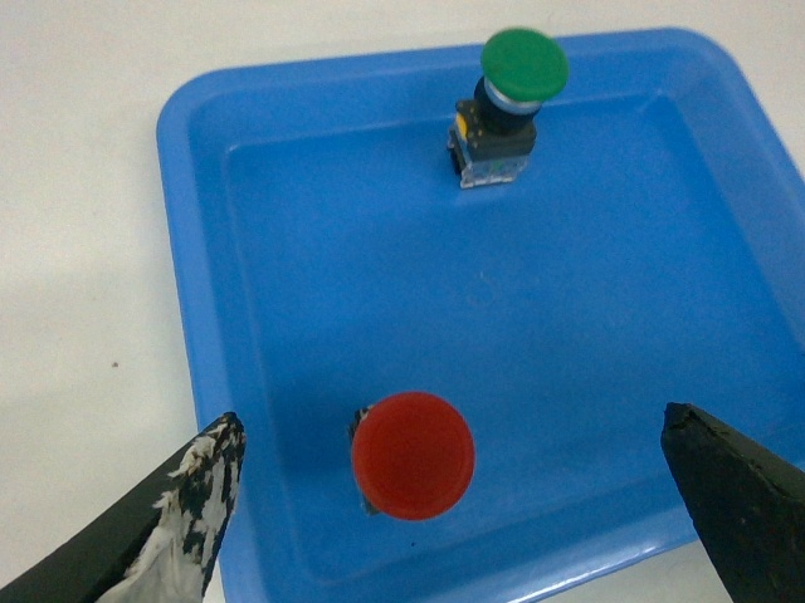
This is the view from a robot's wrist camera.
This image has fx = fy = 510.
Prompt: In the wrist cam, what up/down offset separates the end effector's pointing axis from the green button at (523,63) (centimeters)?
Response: Nudge it 5.5cm up.

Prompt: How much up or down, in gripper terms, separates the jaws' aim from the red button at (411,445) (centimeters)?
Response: You need 4.3cm down.

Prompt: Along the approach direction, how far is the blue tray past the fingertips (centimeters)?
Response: Looks like 16.4cm.

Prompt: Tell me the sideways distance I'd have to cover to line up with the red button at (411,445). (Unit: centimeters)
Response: It comes to 0.8cm to the left.

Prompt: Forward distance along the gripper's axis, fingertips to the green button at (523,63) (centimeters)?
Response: Close to 16.3cm.

